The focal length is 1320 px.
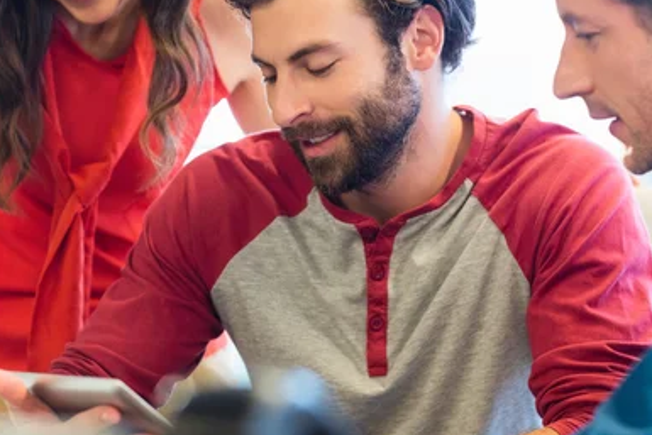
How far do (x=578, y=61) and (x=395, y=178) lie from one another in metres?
0.44

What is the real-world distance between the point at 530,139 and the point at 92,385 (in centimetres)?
66

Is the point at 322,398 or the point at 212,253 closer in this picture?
the point at 322,398

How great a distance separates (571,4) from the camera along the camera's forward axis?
47.9 inches

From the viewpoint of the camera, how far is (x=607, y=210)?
4.79 feet

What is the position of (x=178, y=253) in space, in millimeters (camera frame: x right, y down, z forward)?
(-183, 44, 1641)

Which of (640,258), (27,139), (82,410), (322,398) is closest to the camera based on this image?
(322,398)

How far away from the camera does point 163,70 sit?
1860 mm

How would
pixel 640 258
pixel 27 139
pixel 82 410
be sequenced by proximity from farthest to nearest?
pixel 27 139
pixel 640 258
pixel 82 410

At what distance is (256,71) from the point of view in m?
2.00

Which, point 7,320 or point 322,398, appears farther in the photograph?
point 7,320

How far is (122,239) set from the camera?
1.95 metres

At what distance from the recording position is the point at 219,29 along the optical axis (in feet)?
6.40

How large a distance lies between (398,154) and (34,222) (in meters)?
0.61

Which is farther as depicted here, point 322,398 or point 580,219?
point 580,219

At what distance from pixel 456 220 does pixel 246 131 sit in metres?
0.58

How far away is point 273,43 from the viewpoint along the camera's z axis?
1.58 metres

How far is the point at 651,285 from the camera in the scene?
56.9 inches

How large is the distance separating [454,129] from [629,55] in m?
0.49

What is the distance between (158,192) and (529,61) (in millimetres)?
1643

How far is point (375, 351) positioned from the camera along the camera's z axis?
5.02ft

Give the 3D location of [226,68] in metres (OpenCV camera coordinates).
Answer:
(-0.15, -0.22, 1.97)

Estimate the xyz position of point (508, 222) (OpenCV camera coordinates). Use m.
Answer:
(0.21, 0.01, 1.51)
